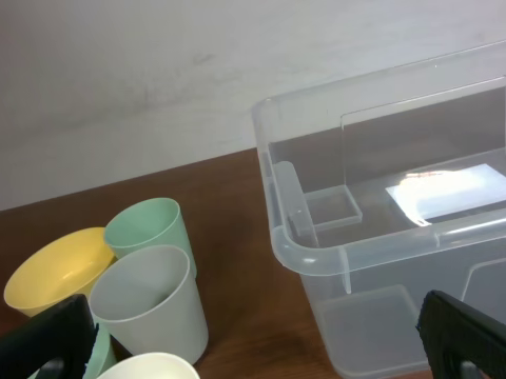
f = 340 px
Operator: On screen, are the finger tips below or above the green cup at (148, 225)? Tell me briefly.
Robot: The finger tips appear below the green cup at (148, 225) in the picture.
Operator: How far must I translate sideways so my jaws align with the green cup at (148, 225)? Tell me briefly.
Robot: Approximately 0.119m to the left.
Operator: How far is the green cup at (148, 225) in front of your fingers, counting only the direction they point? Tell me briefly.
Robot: Approx. 0.237m.
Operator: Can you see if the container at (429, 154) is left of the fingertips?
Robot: No
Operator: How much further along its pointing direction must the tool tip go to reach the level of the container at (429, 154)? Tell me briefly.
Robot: 0.328m from the fingertips.
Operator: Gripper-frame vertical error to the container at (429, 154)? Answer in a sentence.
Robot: Shift 0.073m down.
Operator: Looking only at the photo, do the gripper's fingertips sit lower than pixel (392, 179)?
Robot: Yes.
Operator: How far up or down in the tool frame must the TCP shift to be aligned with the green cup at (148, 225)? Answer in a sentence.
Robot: Go 0.121m down.
